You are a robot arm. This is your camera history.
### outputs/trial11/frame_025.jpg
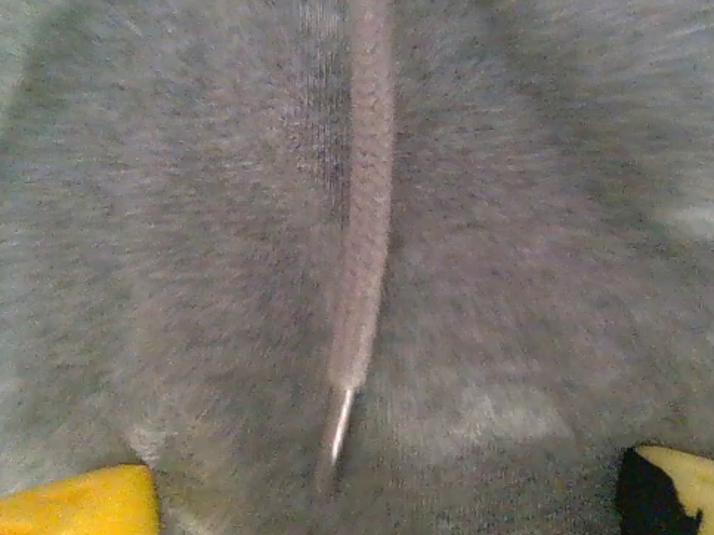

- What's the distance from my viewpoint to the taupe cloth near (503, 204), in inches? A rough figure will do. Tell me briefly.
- Depth: 3in.
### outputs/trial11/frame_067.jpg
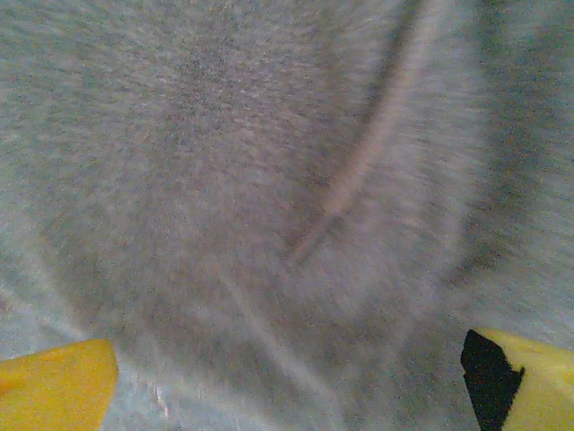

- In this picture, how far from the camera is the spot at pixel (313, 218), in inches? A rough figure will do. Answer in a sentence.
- I'd estimate 5in.
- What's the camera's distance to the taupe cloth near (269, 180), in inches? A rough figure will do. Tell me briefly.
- Depth: 5in.
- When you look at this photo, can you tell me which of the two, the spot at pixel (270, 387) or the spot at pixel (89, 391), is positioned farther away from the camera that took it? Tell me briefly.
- Farther: the spot at pixel (270, 387)
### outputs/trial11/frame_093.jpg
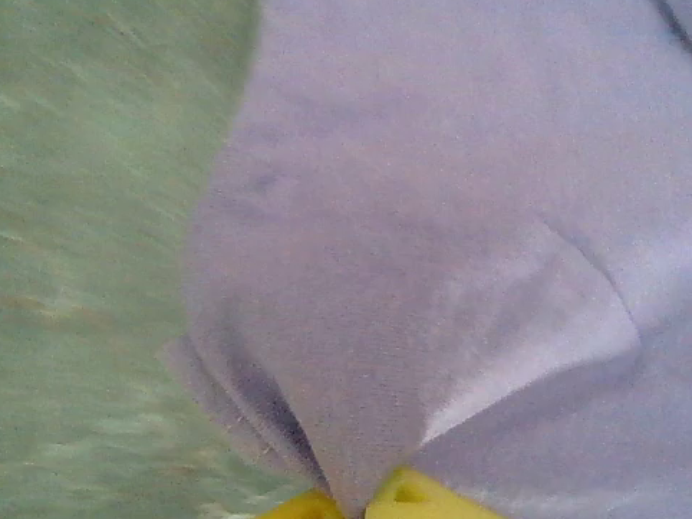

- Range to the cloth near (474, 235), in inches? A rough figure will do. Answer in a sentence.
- I'd estimate 6in.
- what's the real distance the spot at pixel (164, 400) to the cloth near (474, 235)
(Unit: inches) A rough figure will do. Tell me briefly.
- Looks like 4in.
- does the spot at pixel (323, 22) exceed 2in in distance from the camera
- Yes.
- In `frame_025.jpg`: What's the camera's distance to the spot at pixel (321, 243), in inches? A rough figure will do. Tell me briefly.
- Depth: 4in.
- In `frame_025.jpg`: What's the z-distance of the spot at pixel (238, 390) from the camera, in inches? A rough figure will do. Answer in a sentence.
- The depth is 4in.
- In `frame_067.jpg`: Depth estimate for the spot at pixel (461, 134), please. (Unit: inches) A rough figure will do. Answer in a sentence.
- Its depth is about 5in.
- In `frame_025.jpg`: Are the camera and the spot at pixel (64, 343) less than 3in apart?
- No.
